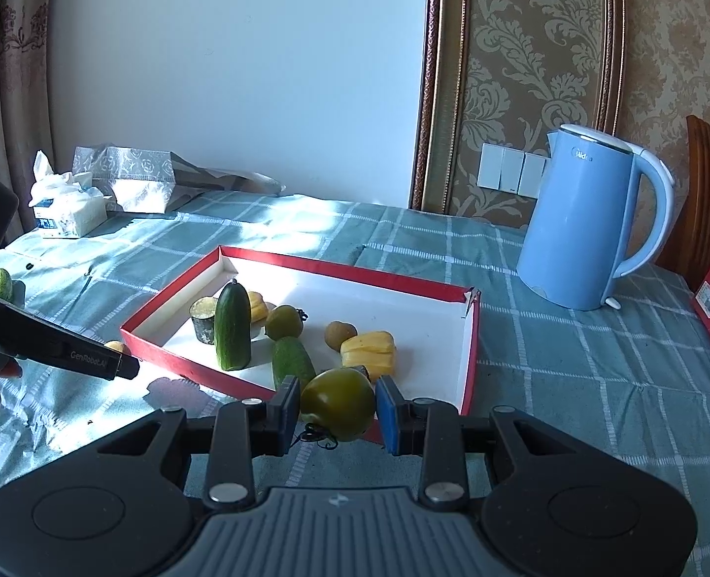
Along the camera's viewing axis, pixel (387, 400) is 10.8 cm out.
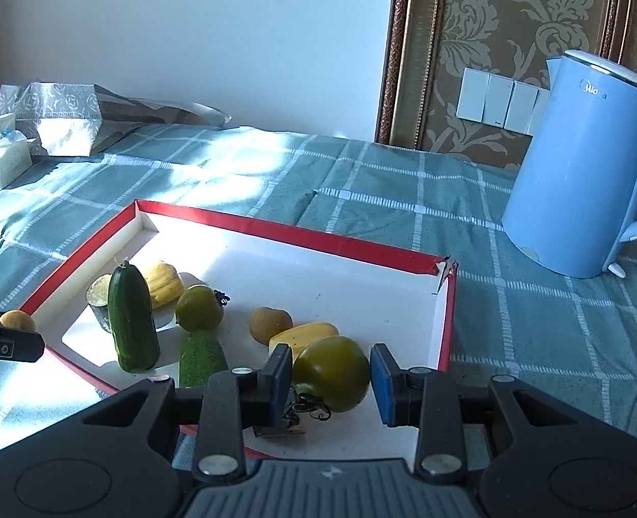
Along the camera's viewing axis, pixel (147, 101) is 58.0 cm out.
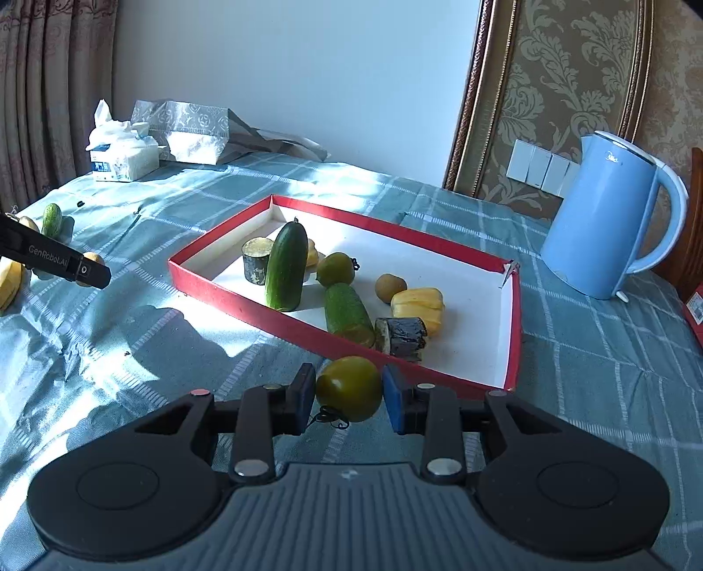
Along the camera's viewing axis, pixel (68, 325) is 22.5 cm out.
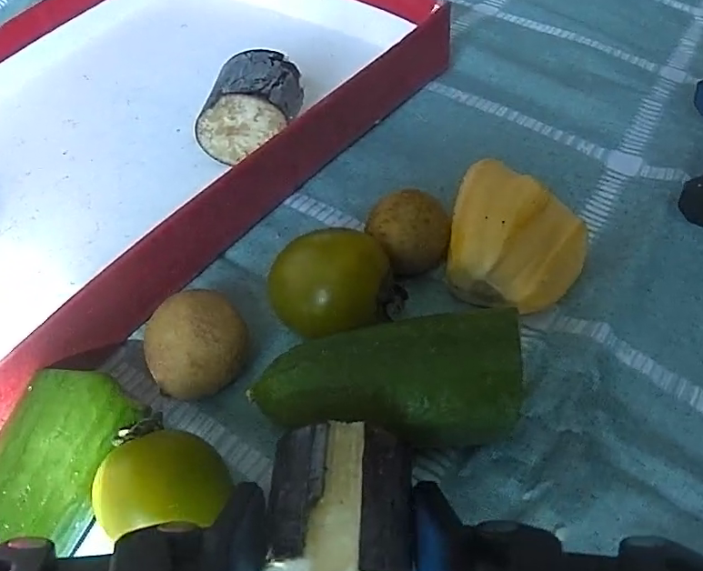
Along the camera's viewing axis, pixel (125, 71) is 30.7 cm out.
